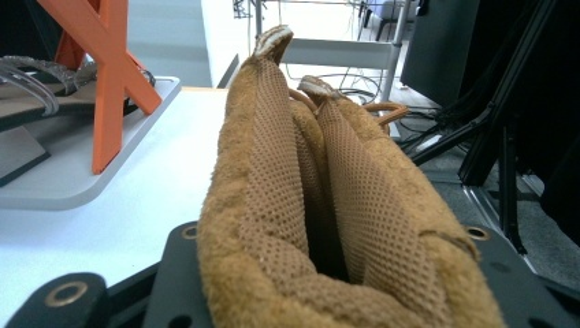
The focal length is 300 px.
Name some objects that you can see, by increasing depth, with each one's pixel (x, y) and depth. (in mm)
orange shoe rack: [100, 30]; 239 mm
black tripod stand: [494, 131]; 1057 mm

